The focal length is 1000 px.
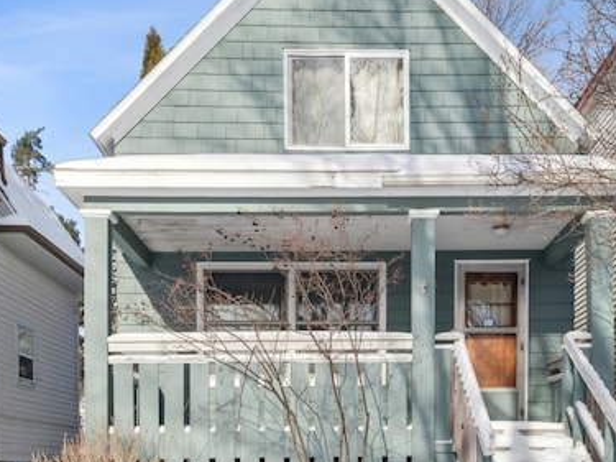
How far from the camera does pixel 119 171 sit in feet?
31.2

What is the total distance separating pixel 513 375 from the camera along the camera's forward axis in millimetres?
12173

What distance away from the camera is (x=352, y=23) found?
11.6 metres

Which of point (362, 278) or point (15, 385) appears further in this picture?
point (15, 385)

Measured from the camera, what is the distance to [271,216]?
32.8 ft

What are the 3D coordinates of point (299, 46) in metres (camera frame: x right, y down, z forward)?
(-0.09, -2.13, 11.61)

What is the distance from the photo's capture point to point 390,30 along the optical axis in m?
11.6

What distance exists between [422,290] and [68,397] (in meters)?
12.5

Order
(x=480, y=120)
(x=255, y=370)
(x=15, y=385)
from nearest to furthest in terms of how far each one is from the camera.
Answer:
(x=255, y=370) < (x=480, y=120) < (x=15, y=385)

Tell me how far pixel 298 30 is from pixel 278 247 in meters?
2.53

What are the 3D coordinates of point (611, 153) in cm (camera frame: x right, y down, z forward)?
(298, -76, 964)

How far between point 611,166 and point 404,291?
11.5ft

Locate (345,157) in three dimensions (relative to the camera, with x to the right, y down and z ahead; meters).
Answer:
(0.40, -0.78, 10.56)

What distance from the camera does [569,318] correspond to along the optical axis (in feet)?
39.4

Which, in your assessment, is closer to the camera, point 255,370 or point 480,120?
point 255,370

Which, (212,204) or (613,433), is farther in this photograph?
(212,204)

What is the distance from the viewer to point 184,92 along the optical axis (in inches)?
453

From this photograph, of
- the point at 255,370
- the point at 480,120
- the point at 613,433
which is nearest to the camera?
the point at 613,433

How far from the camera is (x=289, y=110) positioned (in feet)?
37.8

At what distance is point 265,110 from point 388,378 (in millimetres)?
3689

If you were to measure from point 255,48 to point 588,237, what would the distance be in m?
4.45

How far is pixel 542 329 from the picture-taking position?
12.0 metres

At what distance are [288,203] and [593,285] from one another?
3090mm
